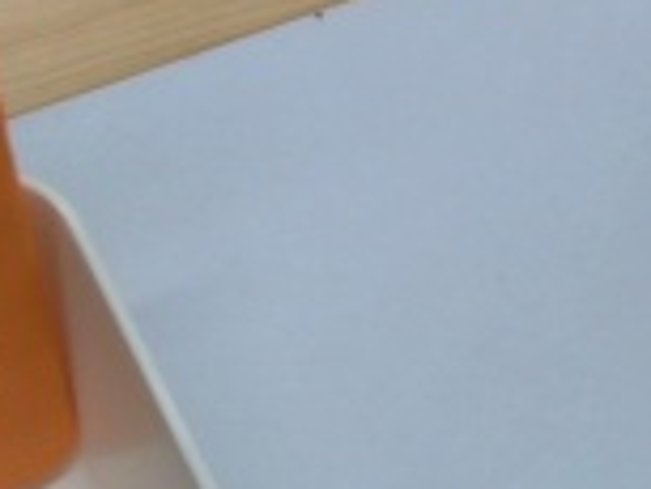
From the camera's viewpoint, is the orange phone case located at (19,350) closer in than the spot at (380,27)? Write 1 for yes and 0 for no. 1
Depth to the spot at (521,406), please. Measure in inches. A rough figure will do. It's about 13 in away.
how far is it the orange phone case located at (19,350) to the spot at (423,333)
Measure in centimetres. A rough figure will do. Straight line: 15 cm.
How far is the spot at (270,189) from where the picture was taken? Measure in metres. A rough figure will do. Depth: 0.33 m.
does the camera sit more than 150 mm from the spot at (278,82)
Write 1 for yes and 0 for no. 1
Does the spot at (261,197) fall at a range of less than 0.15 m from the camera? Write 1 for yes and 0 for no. 0
